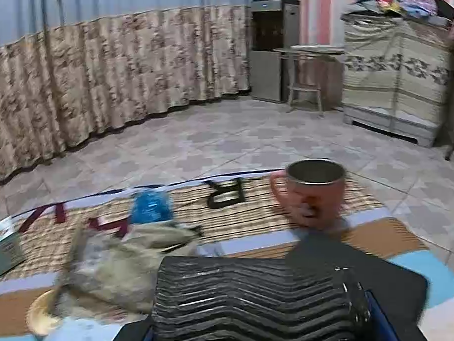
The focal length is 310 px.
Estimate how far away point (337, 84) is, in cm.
243.3
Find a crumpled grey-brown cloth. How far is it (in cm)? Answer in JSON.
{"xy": [121, 263], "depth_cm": 26.7}
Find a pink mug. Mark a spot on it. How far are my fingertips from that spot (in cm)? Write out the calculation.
Where the fingertips would meet: pixel (268, 296), depth ≈ 13.1 cm
Pink mug: pixel (312, 194), depth ≈ 35.2 cm
Ahead = object depth − fingertip depth = 35.2 − 13.1 = 22.1 cm
Right of the fingertips ≈ 5.0 cm
Down from the fingertips ≈ -6.0 cm
Distance = √(ahead² + right² + down²) = √(22.1² + 5.0² + (-6.0)²) = 23.4 cm
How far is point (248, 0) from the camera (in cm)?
249.7
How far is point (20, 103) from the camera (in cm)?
149.0
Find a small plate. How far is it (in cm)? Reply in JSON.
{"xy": [42, 313], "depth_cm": 25.5}
